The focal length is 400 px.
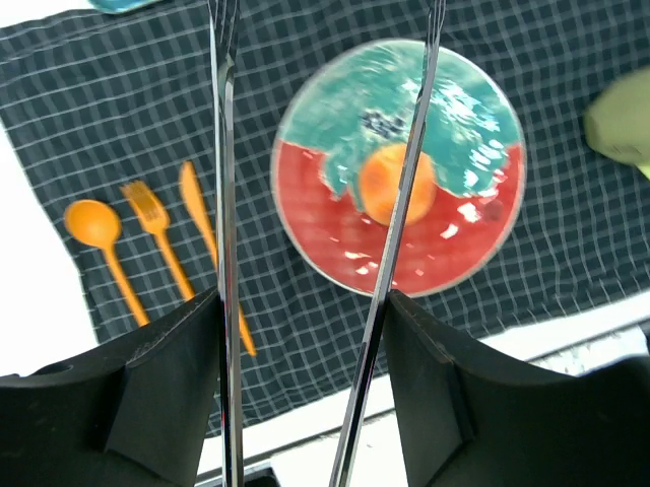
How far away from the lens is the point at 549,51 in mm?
346

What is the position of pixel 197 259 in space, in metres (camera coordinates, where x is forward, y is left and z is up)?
(0.365, 0.113, -0.009)

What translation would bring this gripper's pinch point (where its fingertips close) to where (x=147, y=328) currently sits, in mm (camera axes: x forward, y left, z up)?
(-48, 39, -3)

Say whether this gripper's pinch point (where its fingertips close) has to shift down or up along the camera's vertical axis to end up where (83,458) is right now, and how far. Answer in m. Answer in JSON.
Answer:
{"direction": "down", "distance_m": 0.017}

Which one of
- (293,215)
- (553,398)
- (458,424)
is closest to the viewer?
(553,398)

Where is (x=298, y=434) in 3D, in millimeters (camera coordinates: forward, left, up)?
(405, 24, -190)

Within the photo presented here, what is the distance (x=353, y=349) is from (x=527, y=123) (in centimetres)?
26.4

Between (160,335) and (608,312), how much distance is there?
457 mm

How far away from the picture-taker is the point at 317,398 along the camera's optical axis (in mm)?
396

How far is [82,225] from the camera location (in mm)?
343

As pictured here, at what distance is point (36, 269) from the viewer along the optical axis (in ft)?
1.170

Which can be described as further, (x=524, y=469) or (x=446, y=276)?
(x=446, y=276)

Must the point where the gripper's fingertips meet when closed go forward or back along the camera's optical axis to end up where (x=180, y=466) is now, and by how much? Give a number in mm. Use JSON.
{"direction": "back", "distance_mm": 49}

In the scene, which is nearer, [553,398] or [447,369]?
[553,398]

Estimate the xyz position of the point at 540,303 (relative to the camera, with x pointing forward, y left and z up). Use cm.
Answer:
(39.3, -21.9, -5.4)

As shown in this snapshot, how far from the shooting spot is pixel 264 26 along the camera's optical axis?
32.7 cm

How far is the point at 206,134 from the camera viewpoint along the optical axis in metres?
0.338

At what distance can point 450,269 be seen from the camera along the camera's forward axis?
1.180 ft

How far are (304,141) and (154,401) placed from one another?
0.280 metres

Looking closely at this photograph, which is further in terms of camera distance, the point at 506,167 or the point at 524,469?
the point at 506,167

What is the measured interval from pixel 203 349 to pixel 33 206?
323mm

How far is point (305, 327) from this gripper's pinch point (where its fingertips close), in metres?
0.239

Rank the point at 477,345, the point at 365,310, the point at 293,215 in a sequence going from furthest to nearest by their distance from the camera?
1. the point at 365,310
2. the point at 293,215
3. the point at 477,345

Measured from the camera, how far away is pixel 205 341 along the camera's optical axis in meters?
0.121

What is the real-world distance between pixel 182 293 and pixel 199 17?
23.9cm

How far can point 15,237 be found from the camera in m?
0.351
